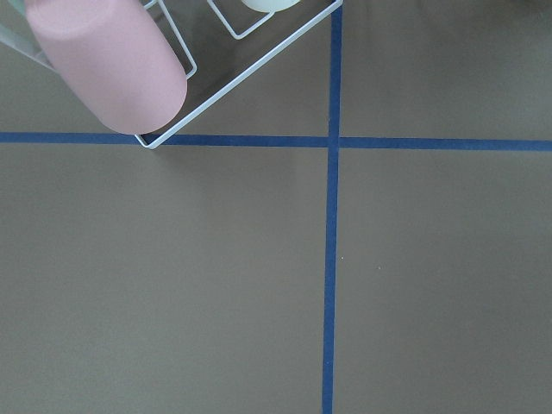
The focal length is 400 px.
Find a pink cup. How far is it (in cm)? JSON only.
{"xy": [108, 49], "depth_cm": 23.8}
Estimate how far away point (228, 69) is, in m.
0.370
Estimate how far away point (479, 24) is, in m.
0.361
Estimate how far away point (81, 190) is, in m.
0.379
